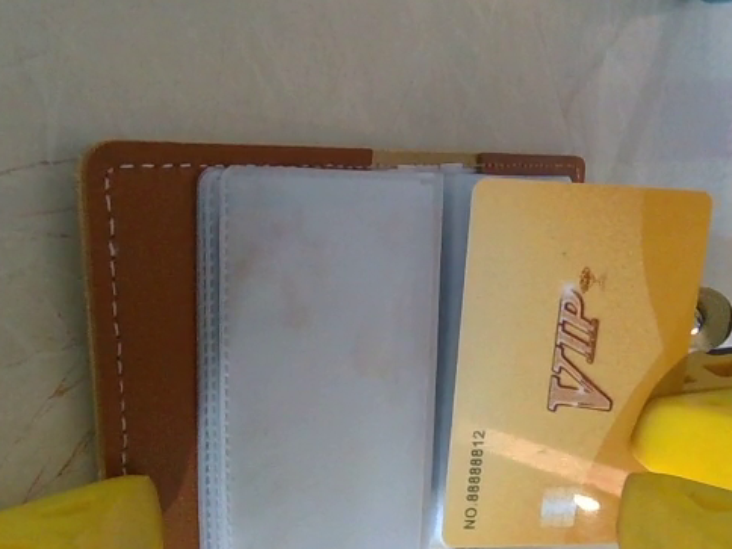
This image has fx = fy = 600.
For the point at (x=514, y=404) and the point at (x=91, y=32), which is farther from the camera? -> the point at (x=514, y=404)
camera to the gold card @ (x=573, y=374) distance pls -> 5.2 inches
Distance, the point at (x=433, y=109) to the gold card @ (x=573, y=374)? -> 2.8 inches
